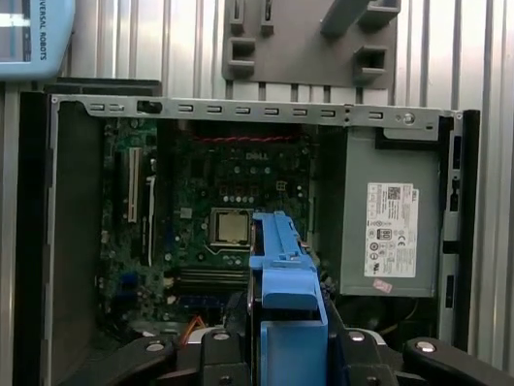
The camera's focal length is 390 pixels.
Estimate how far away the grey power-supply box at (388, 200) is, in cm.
32.0
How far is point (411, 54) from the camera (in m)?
0.47
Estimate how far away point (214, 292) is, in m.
0.45
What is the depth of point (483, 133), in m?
0.47
